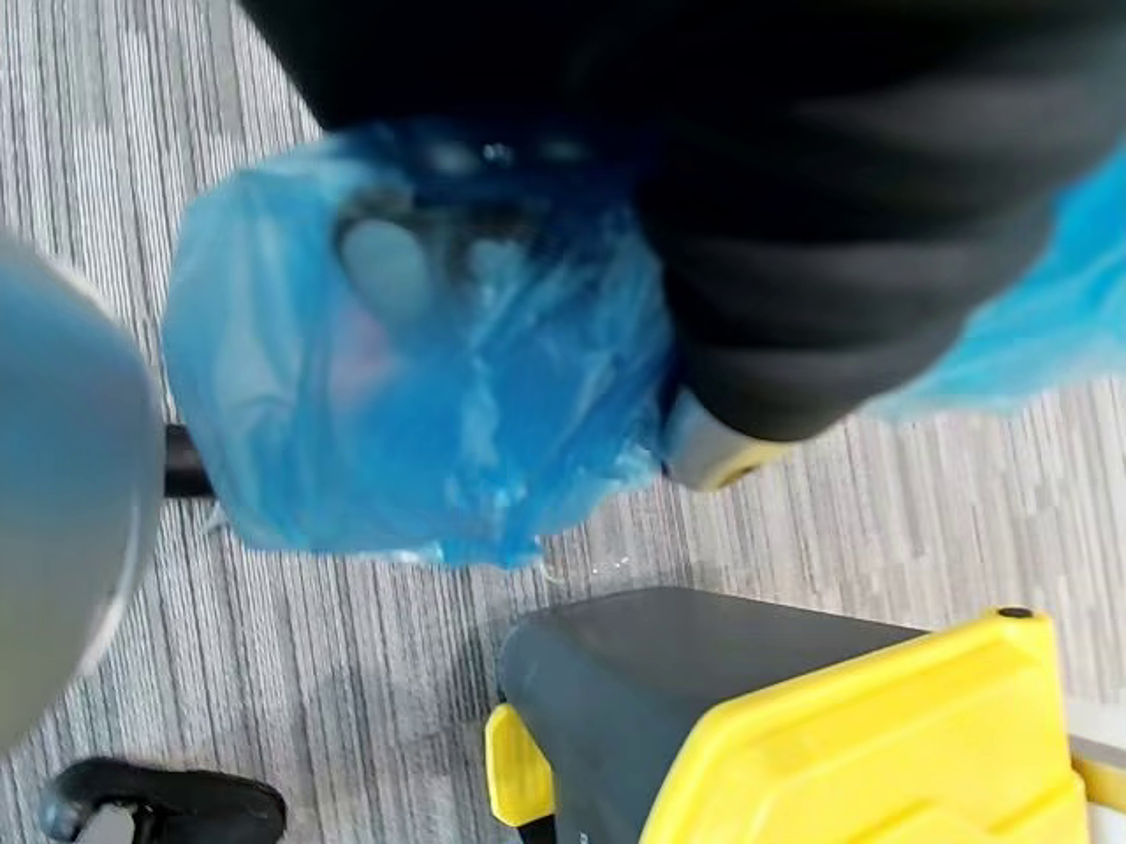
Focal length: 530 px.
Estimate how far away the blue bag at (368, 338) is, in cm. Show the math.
Physical size: about 7.2 cm
Edge pixels: (164, 332), (668, 349)
Apparent size = sqrt((668 - 164)^2 + (349 - 332)^2) = 504 px
Distance from the camera = focal length * physical size / apparent size = 530 * 7.2 / 504 = 7.6 cm
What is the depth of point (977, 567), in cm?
97.4
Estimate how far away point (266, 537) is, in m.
0.085
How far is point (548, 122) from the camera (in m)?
0.068
